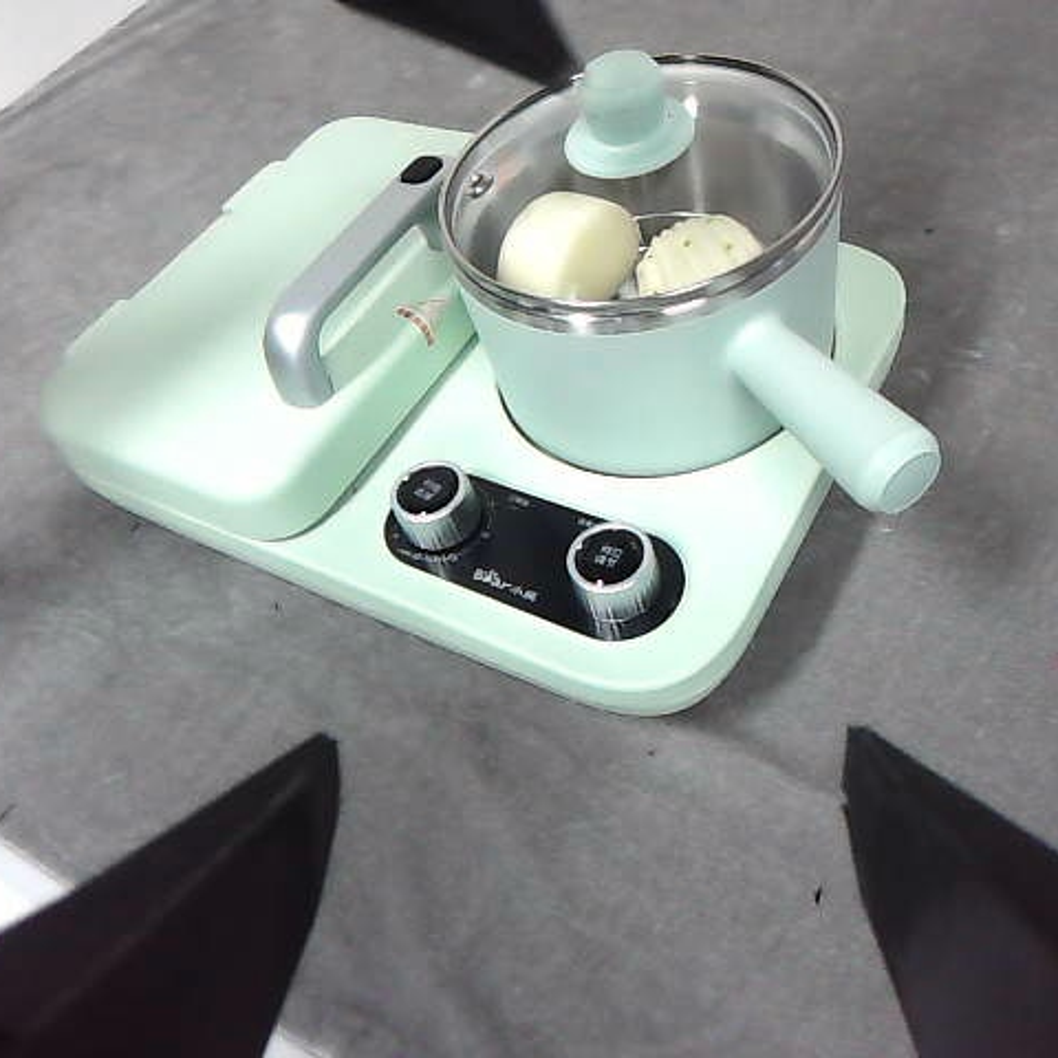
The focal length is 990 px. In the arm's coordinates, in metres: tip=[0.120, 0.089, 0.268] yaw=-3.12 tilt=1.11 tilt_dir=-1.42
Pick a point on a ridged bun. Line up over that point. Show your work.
Ridged bun: pixel (702, 252)
Spot straight below the gripper: below the picture
Gap right in the picture: about 0.015 m
Gap up in the picture: about 0.278 m
Picture right, in the arm's axes = (cos(yaw), sin(yaw)) = (cos(-3.12), sin(-3.12)) = (-1.000, -0.022)
Picture up, in the arm's axes = (-sin(yaw), cos(yaw)) = (0.022, -1.000)
Move = gap right * picture right + gap up * picture up = 0.015 * (-1.000, -0.022) + 0.278 * (0.022, -1.000) = (-0.009, -0.278) m
New position = tip + move = (0.120, 0.089) + (-0.009, -0.278) = (0.111, -0.189) m
Distance to move = sqrt((-0.009)^2 + (-0.278)^2) = 0.278 m
Already lined up (within 0.02 m)? 0.278 >= 0.02, so no
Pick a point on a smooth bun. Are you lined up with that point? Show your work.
Smooth bun: pixel (565, 245)
Spot straight below the gripper: below the picture
Gap right in the picture: about -0.039 m
Gap up in the picture: about 0.294 m
Picture right, in the arm's axes = (cos(yaw), sin(yaw)) = (cos(-3.12), sin(-3.12)) = (-1.000, -0.022)
Picture up, in the arm's axes = (-sin(yaw), cos(yaw)) = (0.022, -1.000)
Move = gap right * picture right + gap up * picture up = -0.039 * (-1.000, -0.022) + 0.294 * (0.022, -1.000) = (0.045, -0.293) m
New position = tip + move = (0.120, 0.089) + (0.045, -0.293) = (0.165, -0.204) m
Distance to move = sqrt(0.045^2 + (-0.293)^2) = 0.296 m
Lined up (within 0.02 m)? 0.296 >= 0.02, so no
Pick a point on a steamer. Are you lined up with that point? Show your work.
Steamer: pixel (635, 386)
Spot straight below the gripper: below the picture
Gap right in the picture: about -0.015 m
Gap up in the picture: about 0.223 m
Picture right, in the arm's axes = (cos(yaw), sin(yaw)) = (cos(-3.12), sin(-3.12)) = (-1.000, -0.022)
Picture up, in the arm's axes = (-sin(yaw), cos(yaw)) = (0.022, -1.000)
Move = gap right * picture right + gap up * picture up = -0.015 * (-1.000, -0.022) + 0.223 * (0.022, -1.000) = (0.020, -0.223) m
New position = tip + move = (0.120, 0.089) + (0.020, -0.223) = (0.140, -0.134) m
Distance to move = sqrt(0.020^2 + (-0.223)^2) = 0.224 m
Lined up (within 0.02 m)? 0.224 >= 0.02, so no
